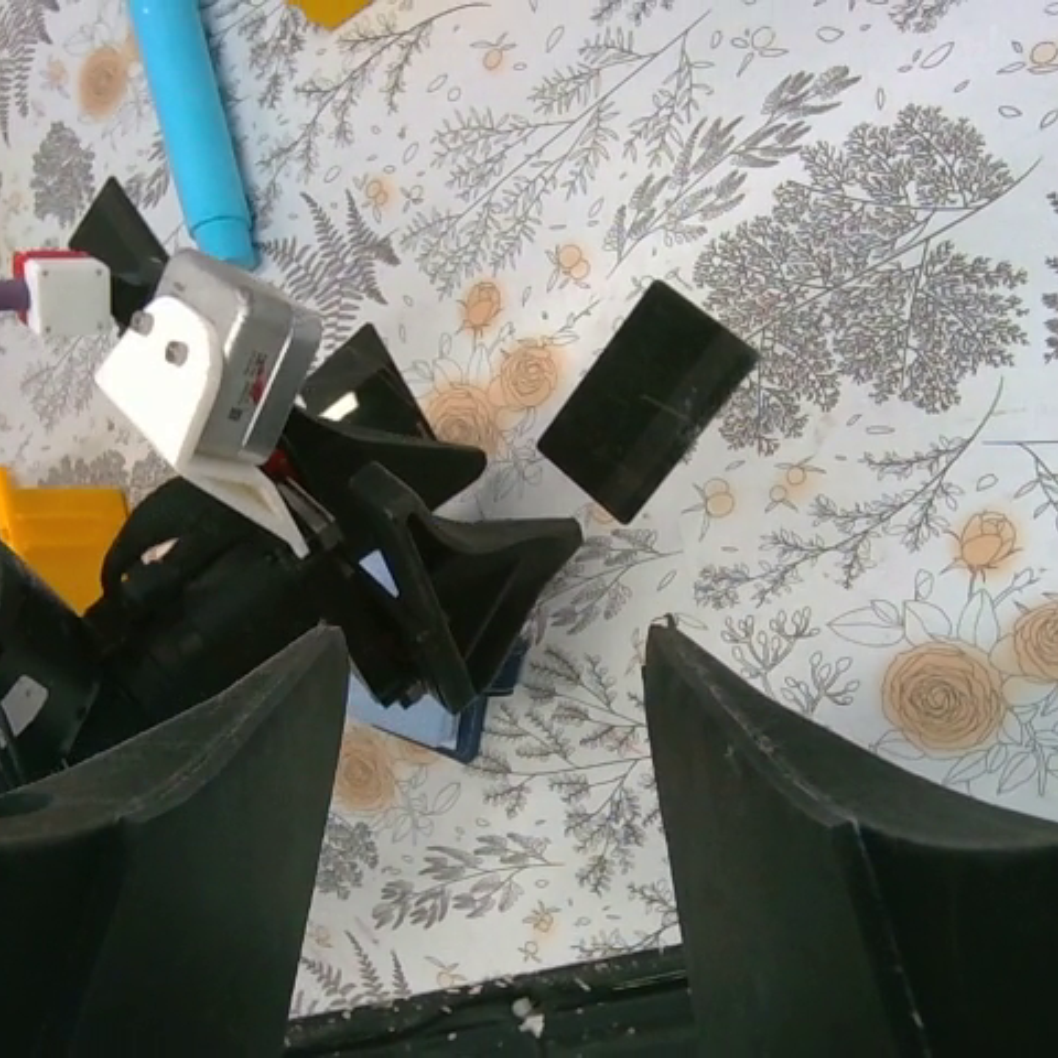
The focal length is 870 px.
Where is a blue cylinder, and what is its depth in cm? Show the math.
Location: (188, 155)
Edge pixels: (166, 140), (226, 125)
Size in pixels = sqrt((226 - 166)^2 + (140 - 125)^2) = 62 px
True size ≈ 3.0 cm
Depth = focal length * true size / size in pixels = 870 * 3.0 / 62 = 42.1 cm
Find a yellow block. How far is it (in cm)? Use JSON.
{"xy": [62, 530], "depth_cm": 44.4}
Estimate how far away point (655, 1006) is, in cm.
35.8
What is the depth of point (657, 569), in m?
0.348
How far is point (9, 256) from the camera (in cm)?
53.3
